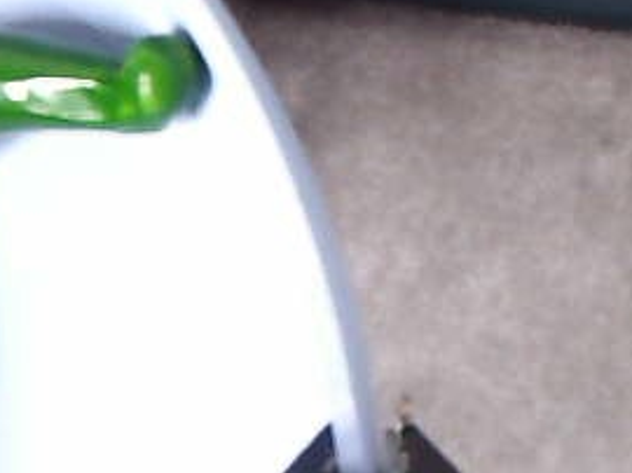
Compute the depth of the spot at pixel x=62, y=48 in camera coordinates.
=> 15 cm
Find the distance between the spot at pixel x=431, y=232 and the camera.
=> 26 cm
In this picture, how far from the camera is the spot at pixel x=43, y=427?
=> 18 cm
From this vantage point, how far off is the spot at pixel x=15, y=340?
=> 18 cm
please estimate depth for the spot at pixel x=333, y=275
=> 11 cm
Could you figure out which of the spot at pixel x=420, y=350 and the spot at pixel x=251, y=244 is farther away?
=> The spot at pixel x=420, y=350
